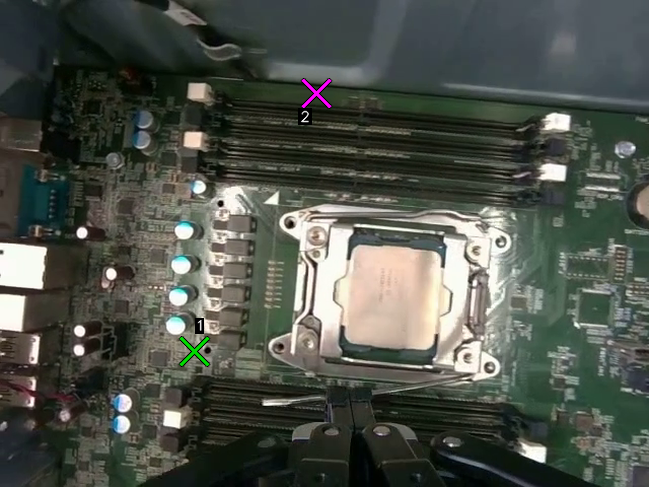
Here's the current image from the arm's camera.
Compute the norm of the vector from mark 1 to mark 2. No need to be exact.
128 mm.
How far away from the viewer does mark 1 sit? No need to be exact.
180 mm.
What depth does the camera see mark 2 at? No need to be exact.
179 mm.
